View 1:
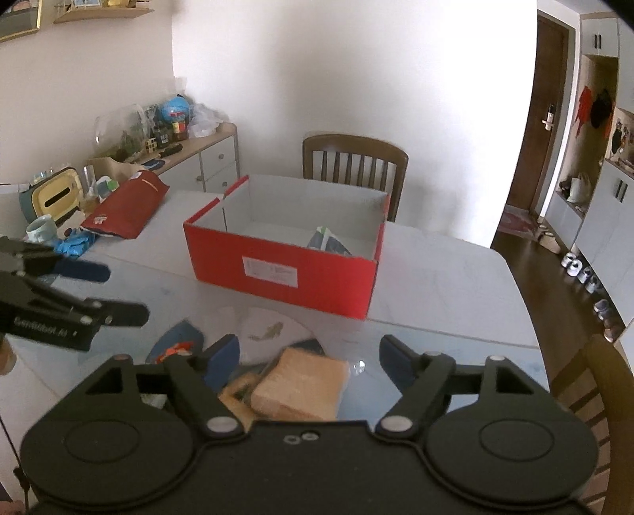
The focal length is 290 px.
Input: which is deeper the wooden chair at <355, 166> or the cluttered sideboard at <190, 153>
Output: wooden chair
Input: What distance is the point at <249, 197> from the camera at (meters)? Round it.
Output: 0.57
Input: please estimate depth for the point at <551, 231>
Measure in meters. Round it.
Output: 2.04
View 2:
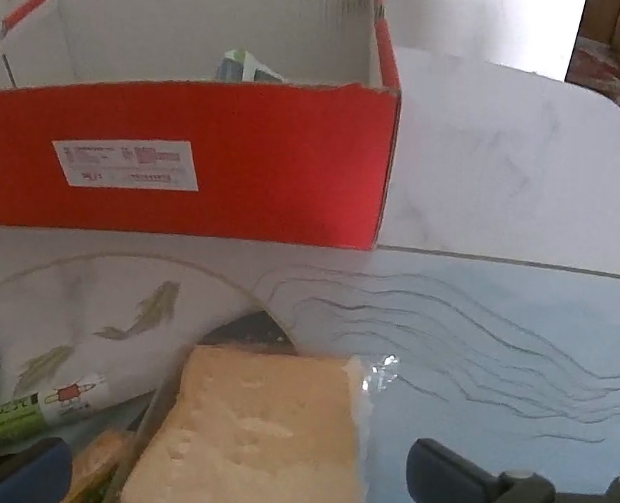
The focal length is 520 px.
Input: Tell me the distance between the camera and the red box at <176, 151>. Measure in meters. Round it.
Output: 0.25
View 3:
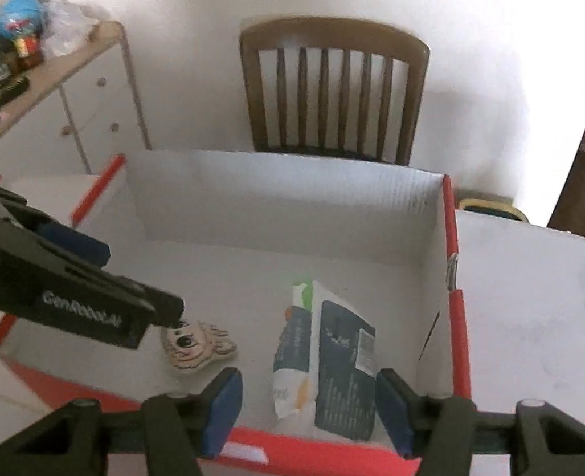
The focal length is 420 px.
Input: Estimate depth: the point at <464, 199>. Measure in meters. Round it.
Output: 1.15
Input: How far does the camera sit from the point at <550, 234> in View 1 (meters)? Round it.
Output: 1.94
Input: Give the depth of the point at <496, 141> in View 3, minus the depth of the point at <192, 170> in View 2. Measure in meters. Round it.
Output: 0.79
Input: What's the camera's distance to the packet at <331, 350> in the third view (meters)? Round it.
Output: 0.26
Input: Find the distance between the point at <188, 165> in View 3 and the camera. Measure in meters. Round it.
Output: 0.34
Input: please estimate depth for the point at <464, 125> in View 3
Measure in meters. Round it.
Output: 1.05
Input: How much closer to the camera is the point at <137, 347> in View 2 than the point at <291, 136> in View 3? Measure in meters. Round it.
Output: 0.88
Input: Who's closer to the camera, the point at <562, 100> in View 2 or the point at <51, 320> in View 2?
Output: point at <51, 320> in View 2
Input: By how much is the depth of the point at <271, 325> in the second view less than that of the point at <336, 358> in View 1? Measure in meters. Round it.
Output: 0.09
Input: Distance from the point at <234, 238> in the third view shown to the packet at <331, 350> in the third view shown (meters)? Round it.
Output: 0.17
